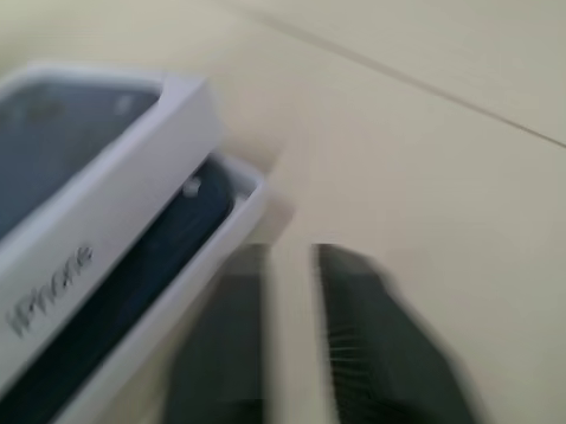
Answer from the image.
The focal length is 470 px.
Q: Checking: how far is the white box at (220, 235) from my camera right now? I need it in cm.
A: 16.5 centimeters
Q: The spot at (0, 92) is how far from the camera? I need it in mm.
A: 184 millimeters
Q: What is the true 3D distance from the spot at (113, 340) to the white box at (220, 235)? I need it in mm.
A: 51 millimeters
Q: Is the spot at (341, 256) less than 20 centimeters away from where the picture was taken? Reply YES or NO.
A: YES
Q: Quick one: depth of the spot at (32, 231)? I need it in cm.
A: 11.4 centimeters
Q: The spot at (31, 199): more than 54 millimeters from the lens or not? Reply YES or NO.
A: YES
